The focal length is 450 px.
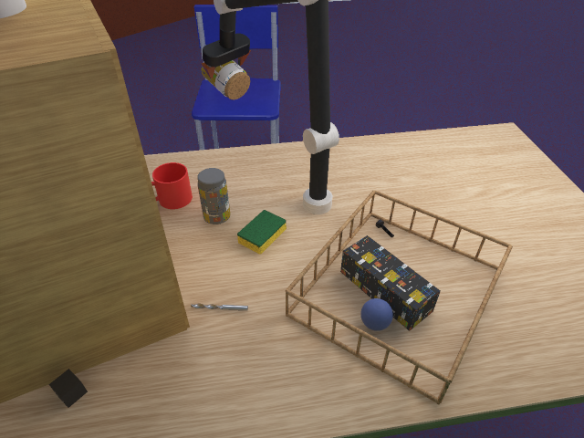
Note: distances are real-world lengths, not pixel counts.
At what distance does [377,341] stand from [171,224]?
21.29 inches

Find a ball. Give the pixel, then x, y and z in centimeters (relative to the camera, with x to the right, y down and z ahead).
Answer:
[376, 314], at (14.6, 16.5, 78.0)

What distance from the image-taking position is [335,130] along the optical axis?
0.924 m

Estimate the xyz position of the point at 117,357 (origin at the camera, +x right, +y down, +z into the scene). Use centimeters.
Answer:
(-30.1, 23.8, 77.5)

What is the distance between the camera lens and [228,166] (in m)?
1.182

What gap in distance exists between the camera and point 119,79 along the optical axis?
0.494m

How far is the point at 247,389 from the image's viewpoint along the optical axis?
2.408 feet

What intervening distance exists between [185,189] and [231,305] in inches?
13.01

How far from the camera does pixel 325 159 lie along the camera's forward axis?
0.955 meters

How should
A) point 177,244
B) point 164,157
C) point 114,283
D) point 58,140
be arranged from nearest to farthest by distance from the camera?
point 58,140, point 114,283, point 177,244, point 164,157

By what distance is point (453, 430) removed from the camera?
1.566 meters

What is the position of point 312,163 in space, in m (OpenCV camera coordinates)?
(0.044, -0.119, 0.969)

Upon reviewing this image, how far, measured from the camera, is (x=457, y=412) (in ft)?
2.317

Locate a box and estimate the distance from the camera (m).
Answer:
[390,281], 0.817 m

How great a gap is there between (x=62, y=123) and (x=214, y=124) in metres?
2.278

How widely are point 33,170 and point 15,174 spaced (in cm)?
1.8

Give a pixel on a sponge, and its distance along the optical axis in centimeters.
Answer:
(262, 231), 96.2 centimeters

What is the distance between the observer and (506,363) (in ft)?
2.521

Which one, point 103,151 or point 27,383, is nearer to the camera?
point 103,151

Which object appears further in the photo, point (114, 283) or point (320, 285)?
point (320, 285)
